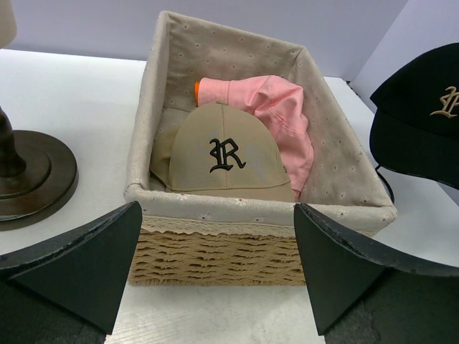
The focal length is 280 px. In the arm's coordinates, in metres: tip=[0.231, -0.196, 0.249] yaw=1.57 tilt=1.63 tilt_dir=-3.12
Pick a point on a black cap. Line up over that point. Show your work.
Black cap: pixel (414, 128)
Spot straight below the gripper: (163, 326)
Gap right in the picture ≈ 0.295 m
Gap up in the picture ≈ 0.238 m
Picture right, in the arm's axes = (cos(yaw), sin(yaw)) = (cos(1.57), sin(1.57)) = (0.001, 1.000)
Picture up, in the arm's axes = (-sin(yaw), cos(yaw)) = (-1.000, 0.001)
Move = gap right * picture right + gap up * picture up = 0.295 * (0.001, 1.000) + 0.238 * (-1.000, 0.001) = (-0.238, 0.295) m
Goal = tip + move = (0.231, -0.196) + (-0.238, 0.295) = (-0.007, 0.099) m
Length of the move = sqrt((-0.238)^2 + 0.295^2) = 0.379 m
Lined up already (within 0.02 m)? 0.379 >= 0.02, so no
